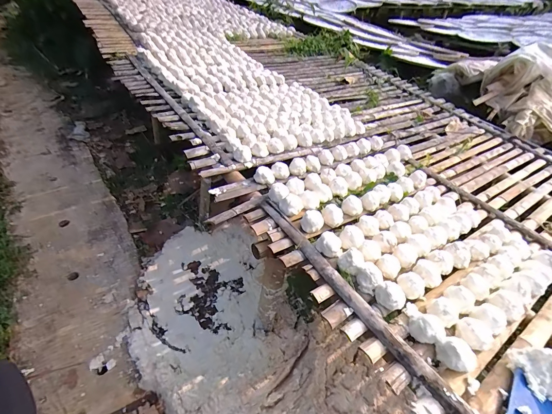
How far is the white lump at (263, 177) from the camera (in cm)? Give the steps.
Edge pixels: (253, 177), (275, 177)
Real size ≈ 8.4 cm
Size in the image = 275 - 253 = 22 px
Focal length ≈ 300 px
Depth = focal length * real size / size in the image = 300 * 8.4 / 22 = 114.5 cm
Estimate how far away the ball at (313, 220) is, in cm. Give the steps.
Edge pixels: (300, 222), (324, 222)
Real size ≈ 7.9 cm
Size in the image = 324 - 300 = 24 px
Depth = focal length * real size / size in the image = 300 * 7.9 / 24 = 98.8 cm
